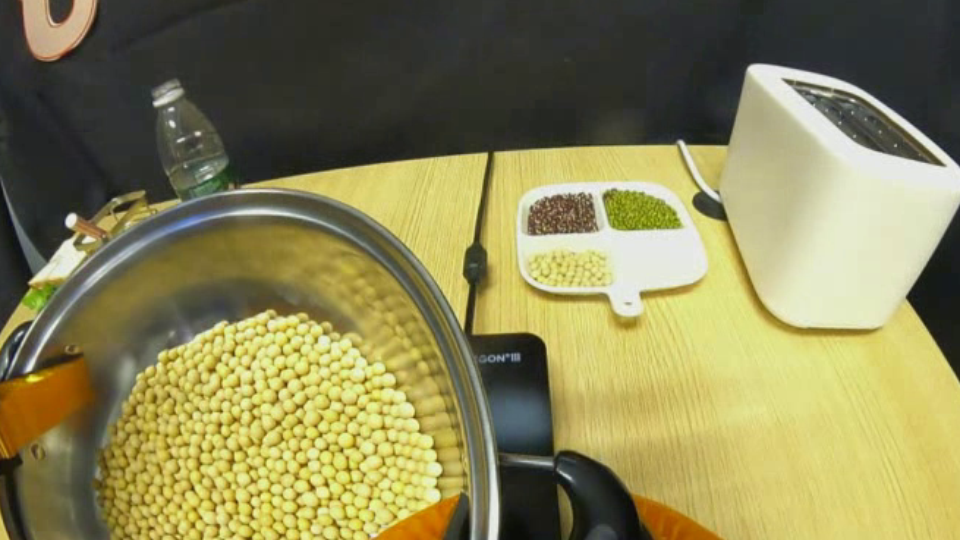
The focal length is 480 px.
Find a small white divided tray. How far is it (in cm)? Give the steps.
Location: (655, 257)
Edge pixels: (516, 249), (704, 249)
Size in pixels = 704 - 516 = 188 px
True size ~ 17.0 cm
Distance = focal length * true size / size in pixels = 480 * 17.0 / 188 = 43.4 cm
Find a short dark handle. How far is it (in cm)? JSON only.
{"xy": [604, 539], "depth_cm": 11.2}
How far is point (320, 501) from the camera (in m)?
0.175
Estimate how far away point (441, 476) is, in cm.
18.0
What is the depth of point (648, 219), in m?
0.448
